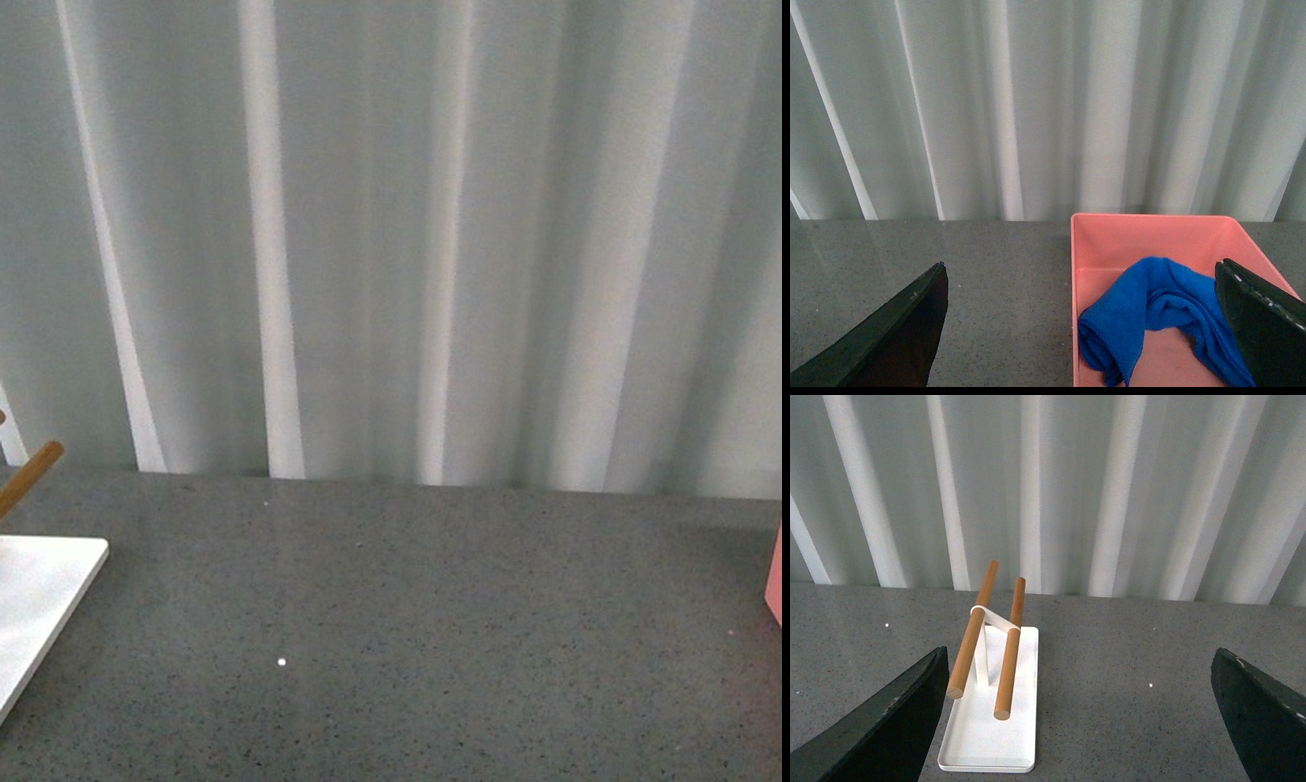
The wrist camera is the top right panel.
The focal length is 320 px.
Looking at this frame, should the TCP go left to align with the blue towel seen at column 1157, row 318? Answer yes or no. No
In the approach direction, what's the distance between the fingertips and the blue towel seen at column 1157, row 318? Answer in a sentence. Along where the gripper points, the separation between its tips and the blue towel seen at column 1157, row 318 is 21.5 centimetres.
